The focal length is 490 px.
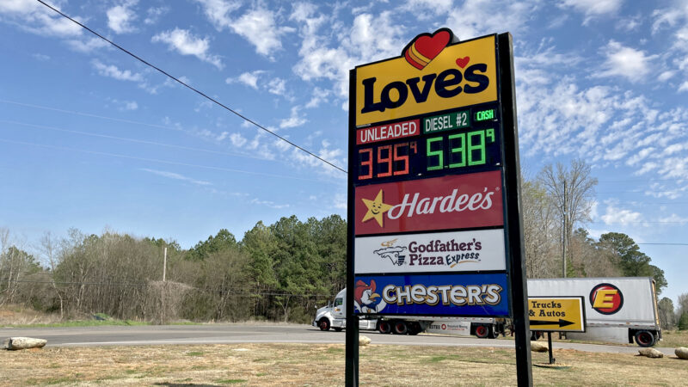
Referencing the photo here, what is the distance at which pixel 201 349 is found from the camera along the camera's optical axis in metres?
17.1

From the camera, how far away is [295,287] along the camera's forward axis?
66.4 m

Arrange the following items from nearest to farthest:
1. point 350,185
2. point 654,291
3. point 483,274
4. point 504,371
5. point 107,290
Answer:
1. point 483,274
2. point 350,185
3. point 504,371
4. point 654,291
5. point 107,290

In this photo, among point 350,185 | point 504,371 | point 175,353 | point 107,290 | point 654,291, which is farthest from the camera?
point 107,290

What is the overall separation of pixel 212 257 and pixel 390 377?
209 feet

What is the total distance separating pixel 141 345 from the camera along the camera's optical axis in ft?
60.2

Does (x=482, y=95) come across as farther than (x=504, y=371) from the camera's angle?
No

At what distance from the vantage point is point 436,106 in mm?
7875

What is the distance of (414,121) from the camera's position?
8.05 m

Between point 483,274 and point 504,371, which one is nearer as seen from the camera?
point 483,274

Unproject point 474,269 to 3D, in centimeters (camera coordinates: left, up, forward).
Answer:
(-189, -110, 709)

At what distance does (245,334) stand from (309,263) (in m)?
40.7

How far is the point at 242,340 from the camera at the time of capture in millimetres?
22625

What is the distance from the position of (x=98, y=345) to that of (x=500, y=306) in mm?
16417

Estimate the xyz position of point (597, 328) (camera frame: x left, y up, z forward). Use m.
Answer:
(-13.85, -7.36, 26.78)

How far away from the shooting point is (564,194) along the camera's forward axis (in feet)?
157

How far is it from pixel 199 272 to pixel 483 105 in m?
67.8

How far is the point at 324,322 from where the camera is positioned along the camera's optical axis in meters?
35.6

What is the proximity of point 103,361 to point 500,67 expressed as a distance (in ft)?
40.9

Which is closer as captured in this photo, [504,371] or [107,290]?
[504,371]

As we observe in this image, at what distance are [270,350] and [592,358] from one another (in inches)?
444

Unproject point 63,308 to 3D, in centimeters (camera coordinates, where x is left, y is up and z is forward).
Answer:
(3174, -1298, 5538)

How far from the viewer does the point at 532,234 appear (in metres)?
50.0
